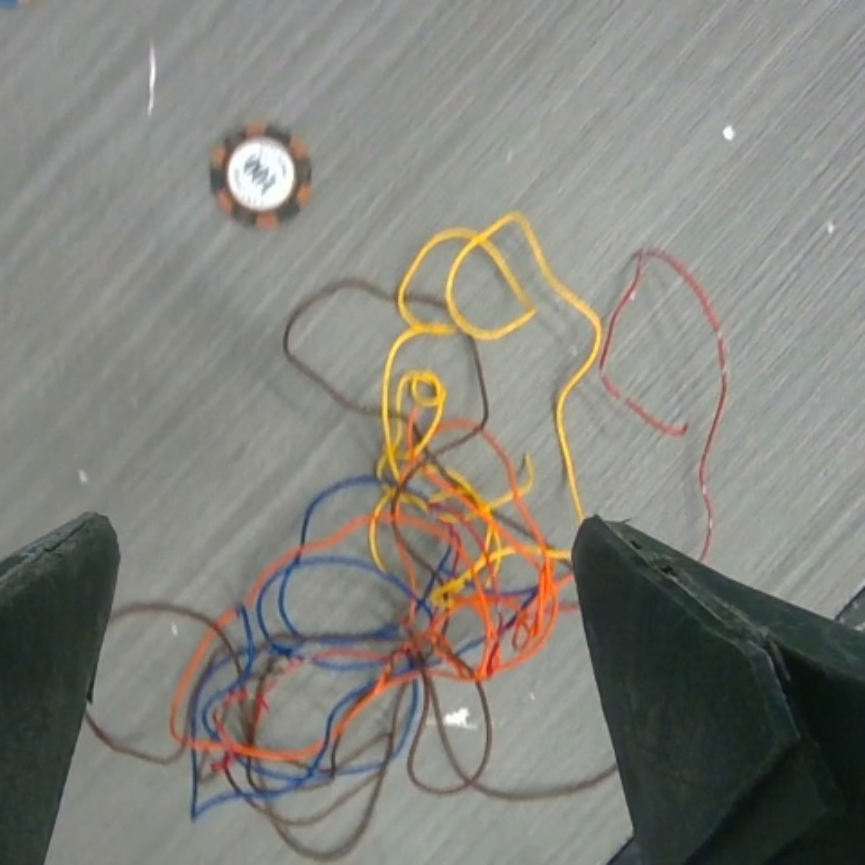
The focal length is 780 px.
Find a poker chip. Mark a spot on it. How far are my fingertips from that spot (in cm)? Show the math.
Where the fingertips would meet: at (354, 530), depth ~ 14.9 cm
Poker chip: at (262, 170), depth ~ 31.1 cm
Ahead = object depth - fingertip depth = 31.1 - 14.9 = 16.2 cm
Right of the fingertips ~ -4.0 cm
Down from the fingertips ~ -12.4 cm
Straight-line distance = sqrt(ahead**2 + right**2 + down**2) = sqrt(16.2**2 + (-4.0)**2 + (-12.4)**2) = 20.8 cm
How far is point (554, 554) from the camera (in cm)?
33.7
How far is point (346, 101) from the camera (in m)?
0.32
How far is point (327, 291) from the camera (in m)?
0.32
